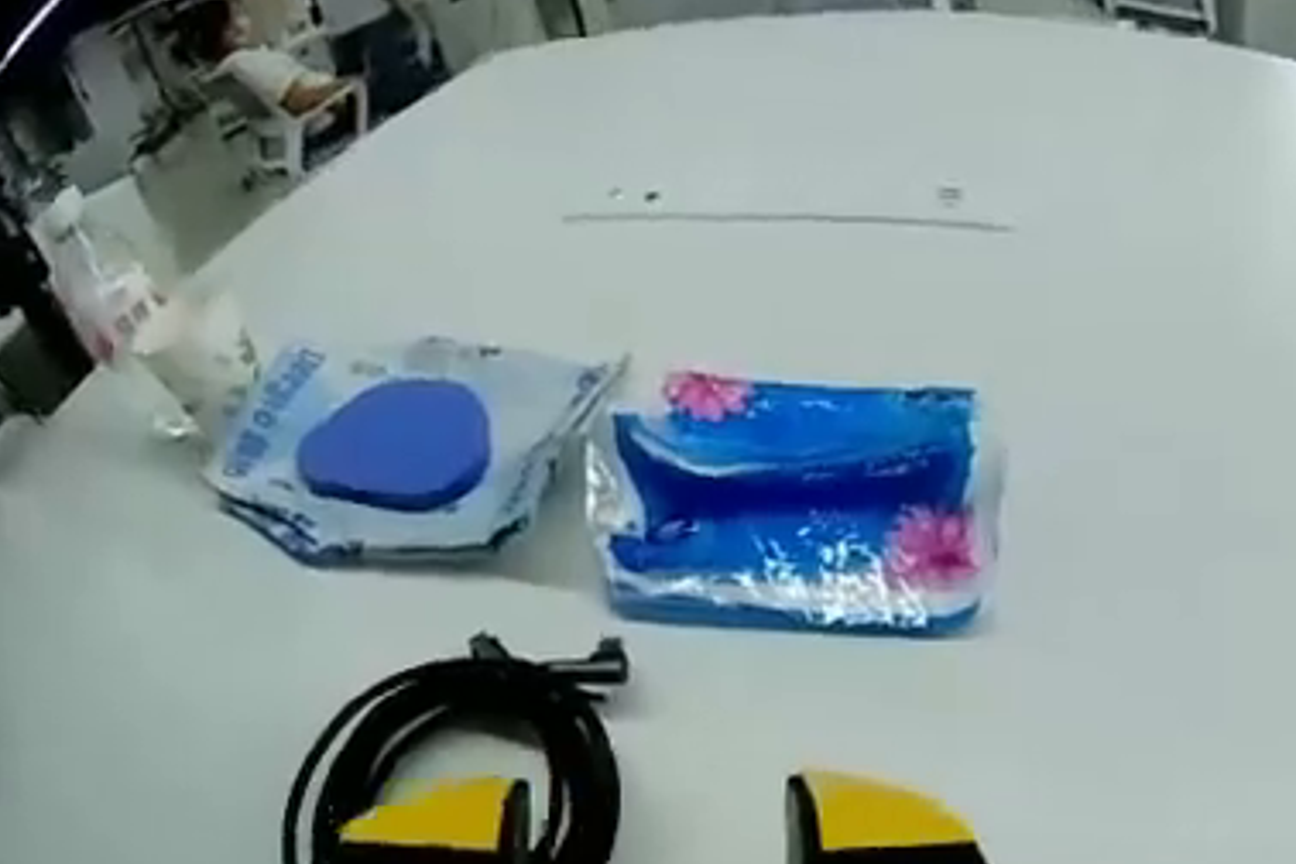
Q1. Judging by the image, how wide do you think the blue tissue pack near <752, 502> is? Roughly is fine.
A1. About 14 cm.

